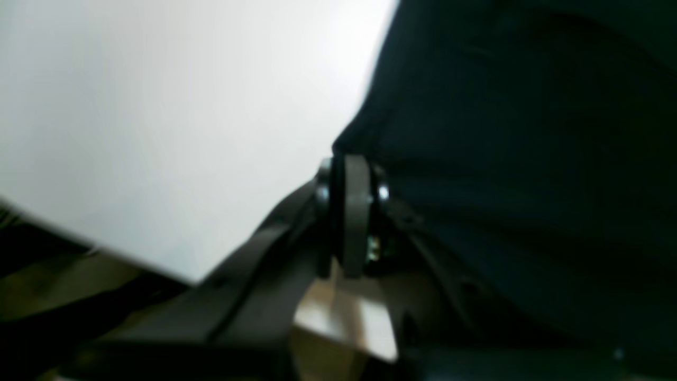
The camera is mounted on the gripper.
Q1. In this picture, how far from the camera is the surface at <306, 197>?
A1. Depth: 3.8 inches.

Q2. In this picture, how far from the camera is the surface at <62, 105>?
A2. Depth: 6.3 inches.

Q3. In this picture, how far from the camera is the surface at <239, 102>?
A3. Depth: 6.2 inches.

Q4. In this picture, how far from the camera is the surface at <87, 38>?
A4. Depth: 6.3 inches.

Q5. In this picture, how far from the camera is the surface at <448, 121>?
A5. Depth: 6.4 inches.

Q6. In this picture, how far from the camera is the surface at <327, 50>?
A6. Depth: 6.2 inches.

